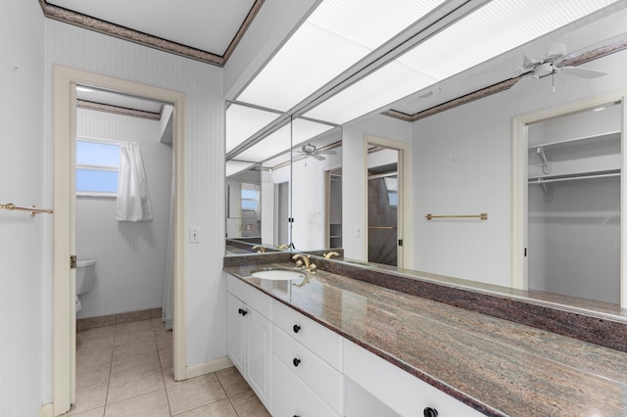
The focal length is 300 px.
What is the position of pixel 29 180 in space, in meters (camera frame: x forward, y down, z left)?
(1.50, -0.14, 1.43)

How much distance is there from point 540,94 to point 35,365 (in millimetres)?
2571

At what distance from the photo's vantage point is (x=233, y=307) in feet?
7.09

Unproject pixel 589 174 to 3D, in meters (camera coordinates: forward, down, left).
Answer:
(0.77, -0.09, -0.72)

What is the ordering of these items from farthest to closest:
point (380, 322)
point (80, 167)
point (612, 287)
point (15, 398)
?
point (80, 167)
point (15, 398)
point (380, 322)
point (612, 287)

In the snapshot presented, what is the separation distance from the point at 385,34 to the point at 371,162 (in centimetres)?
60

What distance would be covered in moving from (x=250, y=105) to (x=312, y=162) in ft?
2.24

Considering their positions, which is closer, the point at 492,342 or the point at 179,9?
the point at 492,342

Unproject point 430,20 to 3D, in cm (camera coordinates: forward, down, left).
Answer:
(127, -81, -50)

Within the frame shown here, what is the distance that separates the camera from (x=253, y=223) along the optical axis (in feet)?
8.20

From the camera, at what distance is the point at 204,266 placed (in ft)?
7.30

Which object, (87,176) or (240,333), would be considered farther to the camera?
(87,176)

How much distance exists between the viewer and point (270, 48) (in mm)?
1621

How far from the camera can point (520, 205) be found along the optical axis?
0.96 meters

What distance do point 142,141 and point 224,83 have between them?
1.73 m

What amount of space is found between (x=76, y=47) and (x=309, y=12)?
153 centimetres

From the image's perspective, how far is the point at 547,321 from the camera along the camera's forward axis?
99 cm

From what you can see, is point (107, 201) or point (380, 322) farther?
point (107, 201)

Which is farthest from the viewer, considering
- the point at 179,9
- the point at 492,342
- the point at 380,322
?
the point at 179,9

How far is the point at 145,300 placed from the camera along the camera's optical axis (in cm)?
337

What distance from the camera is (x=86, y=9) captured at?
1.77 metres

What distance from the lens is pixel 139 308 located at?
334 cm

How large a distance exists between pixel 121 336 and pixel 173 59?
258 cm
